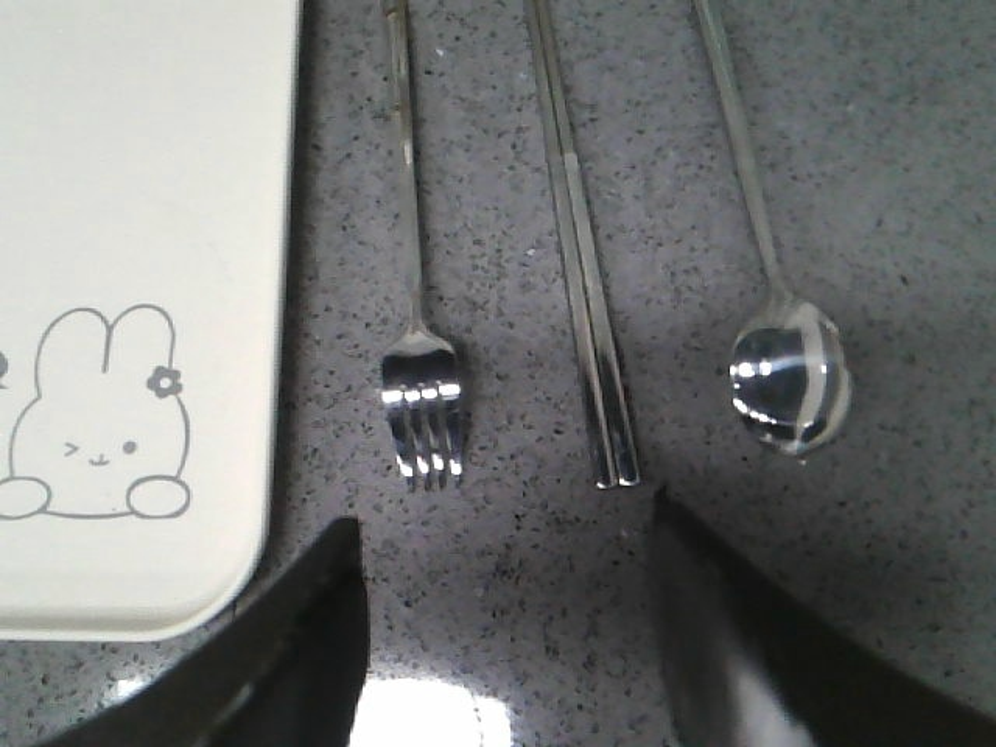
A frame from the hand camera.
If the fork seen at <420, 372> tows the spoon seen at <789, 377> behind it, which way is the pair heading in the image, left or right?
left
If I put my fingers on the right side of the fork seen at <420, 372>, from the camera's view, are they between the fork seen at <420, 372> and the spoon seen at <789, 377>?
yes
